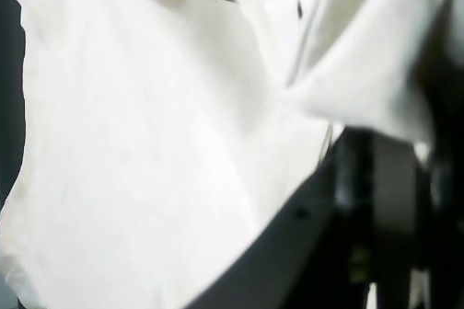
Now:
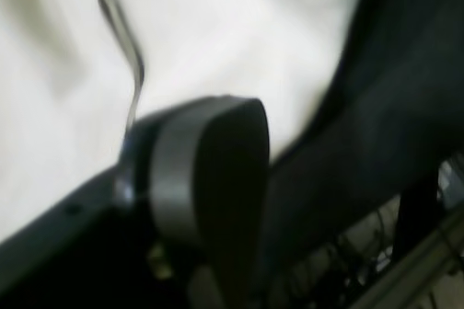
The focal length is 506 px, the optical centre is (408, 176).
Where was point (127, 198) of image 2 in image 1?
on the gripper
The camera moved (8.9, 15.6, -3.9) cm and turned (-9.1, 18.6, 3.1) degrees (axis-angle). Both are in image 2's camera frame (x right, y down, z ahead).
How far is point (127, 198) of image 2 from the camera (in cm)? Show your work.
Match in image 1: it moves with the camera, so can't triangulate
Depth by eye ≈ 6.8 cm
